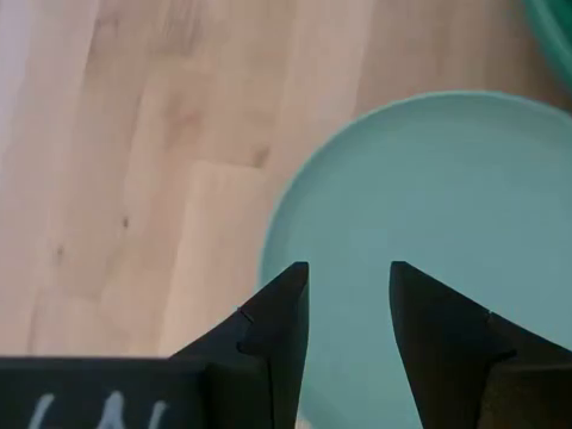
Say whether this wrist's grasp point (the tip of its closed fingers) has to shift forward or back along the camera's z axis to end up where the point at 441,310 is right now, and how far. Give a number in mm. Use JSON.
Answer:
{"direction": "back", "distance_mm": 35}

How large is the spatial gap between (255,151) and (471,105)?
0.129m

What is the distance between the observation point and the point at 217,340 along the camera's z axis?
6.3 centimetres

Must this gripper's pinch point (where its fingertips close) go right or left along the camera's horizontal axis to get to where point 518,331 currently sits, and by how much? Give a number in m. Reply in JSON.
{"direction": "right", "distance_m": 0.022}

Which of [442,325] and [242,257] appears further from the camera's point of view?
[242,257]

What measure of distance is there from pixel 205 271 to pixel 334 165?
0.105 m

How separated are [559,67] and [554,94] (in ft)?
0.137

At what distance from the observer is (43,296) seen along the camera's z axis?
0.277m

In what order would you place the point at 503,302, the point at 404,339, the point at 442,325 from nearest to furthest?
the point at 442,325, the point at 404,339, the point at 503,302

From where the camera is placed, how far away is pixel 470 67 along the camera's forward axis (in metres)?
0.217

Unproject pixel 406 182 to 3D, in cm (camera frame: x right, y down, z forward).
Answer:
(7.0, -1.8, 21.8)

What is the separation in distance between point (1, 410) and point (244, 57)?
0.245 meters

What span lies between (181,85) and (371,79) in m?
0.124

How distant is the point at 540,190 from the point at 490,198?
2.6cm

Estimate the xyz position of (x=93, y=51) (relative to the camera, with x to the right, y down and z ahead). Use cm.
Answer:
(-13.4, -11.4, 28.0)

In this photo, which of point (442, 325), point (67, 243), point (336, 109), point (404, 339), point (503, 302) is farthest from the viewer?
point (67, 243)

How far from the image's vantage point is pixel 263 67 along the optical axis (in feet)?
0.814

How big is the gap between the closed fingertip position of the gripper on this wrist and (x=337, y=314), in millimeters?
118

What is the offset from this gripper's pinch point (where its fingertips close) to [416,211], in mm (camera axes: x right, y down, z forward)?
(56, -22, 108)

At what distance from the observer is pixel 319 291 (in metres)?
0.223

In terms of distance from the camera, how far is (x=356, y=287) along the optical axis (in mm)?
220

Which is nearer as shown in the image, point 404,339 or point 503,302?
point 404,339

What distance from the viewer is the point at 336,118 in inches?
9.23

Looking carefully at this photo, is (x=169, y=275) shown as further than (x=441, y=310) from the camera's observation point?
Yes

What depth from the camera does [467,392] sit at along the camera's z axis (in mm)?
63

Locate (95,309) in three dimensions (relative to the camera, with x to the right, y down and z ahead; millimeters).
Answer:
(-127, 63, 266)

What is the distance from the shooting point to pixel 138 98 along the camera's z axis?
26.9 centimetres
